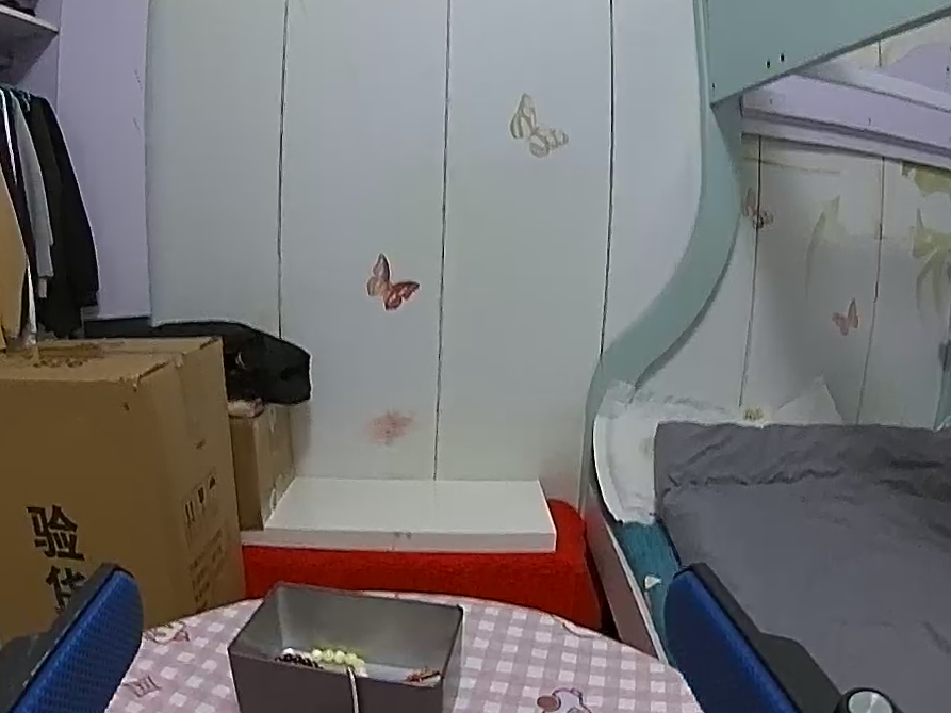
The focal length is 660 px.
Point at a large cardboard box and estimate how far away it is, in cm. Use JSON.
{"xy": [264, 465], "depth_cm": 140.1}
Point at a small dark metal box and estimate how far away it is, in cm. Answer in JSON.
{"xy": [400, 638], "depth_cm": 46.2}
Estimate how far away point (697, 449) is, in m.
1.28
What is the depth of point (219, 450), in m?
1.19
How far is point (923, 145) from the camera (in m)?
1.29
